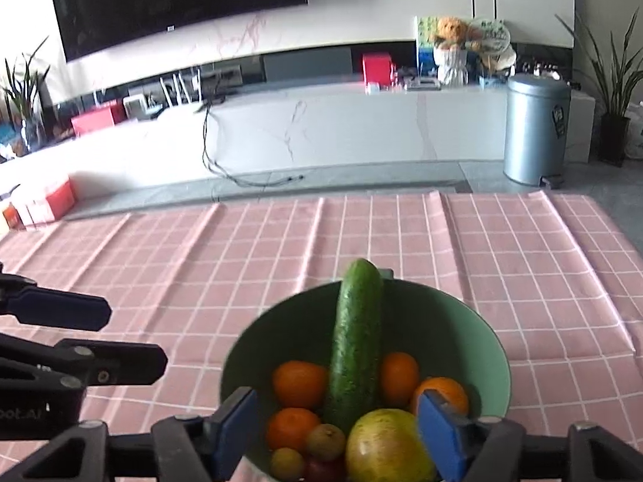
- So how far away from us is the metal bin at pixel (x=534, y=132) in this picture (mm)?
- roughly 1410 mm
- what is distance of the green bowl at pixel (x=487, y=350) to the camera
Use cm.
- roughly 30.3 cm
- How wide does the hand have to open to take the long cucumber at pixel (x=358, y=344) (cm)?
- roughly 3.7 cm
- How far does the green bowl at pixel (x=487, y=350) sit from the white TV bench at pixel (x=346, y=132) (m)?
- roughly 1.561 m
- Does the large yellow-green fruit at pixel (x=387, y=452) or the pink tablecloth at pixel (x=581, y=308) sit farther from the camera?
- the pink tablecloth
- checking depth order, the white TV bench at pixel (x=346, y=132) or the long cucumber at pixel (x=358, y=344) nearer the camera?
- the long cucumber
